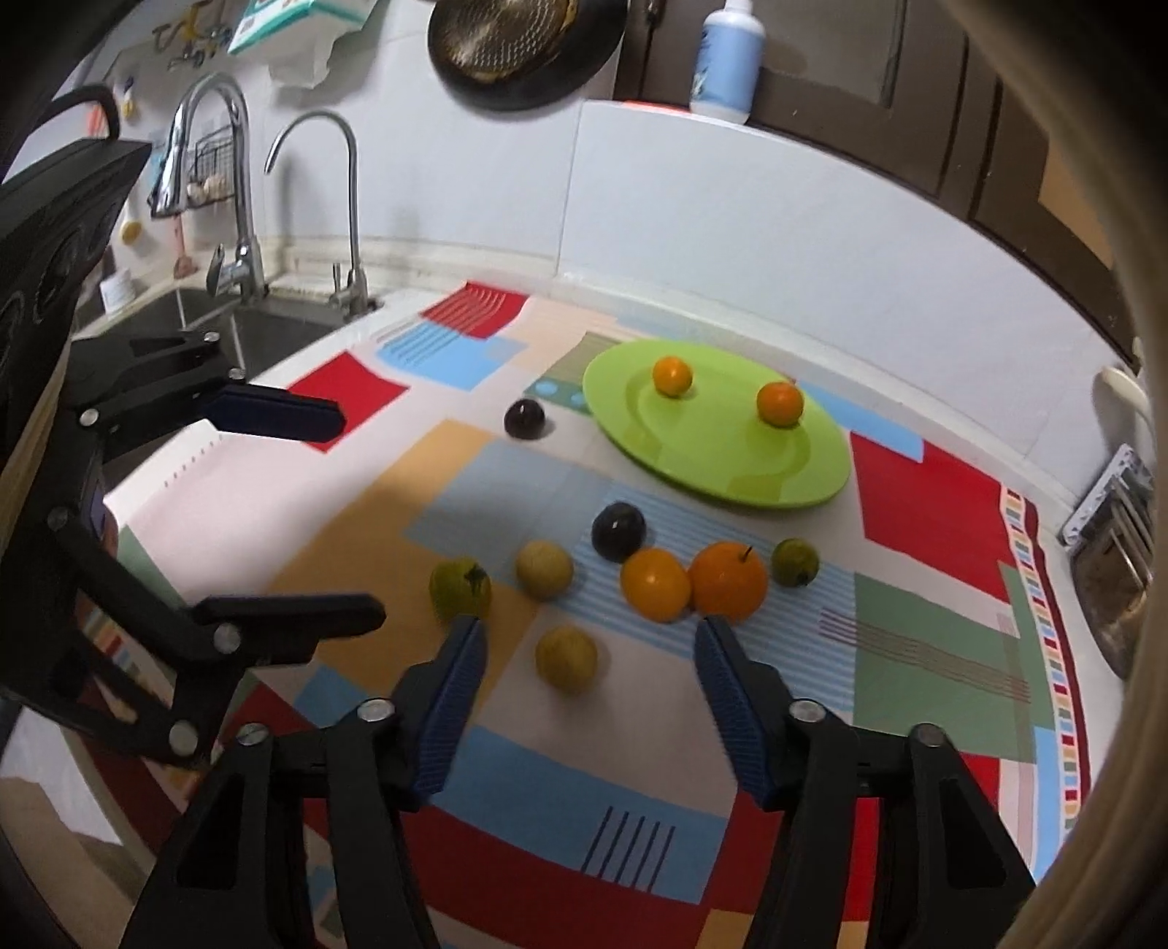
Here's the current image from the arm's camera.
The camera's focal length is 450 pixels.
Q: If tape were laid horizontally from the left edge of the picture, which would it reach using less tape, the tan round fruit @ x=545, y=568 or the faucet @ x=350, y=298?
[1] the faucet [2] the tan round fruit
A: 1
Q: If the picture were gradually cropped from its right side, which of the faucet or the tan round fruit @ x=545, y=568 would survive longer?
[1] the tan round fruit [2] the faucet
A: 2
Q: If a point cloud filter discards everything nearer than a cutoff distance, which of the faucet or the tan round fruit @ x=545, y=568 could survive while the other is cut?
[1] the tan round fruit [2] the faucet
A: 2
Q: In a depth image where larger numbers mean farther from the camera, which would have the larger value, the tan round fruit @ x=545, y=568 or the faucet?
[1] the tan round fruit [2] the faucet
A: 2
